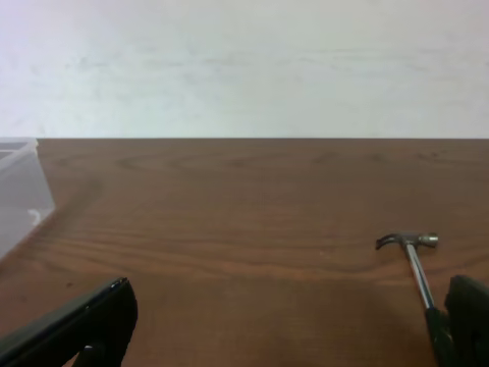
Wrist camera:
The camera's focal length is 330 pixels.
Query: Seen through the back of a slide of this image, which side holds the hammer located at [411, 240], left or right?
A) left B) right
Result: A
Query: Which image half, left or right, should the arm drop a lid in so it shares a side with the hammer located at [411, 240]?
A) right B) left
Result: A
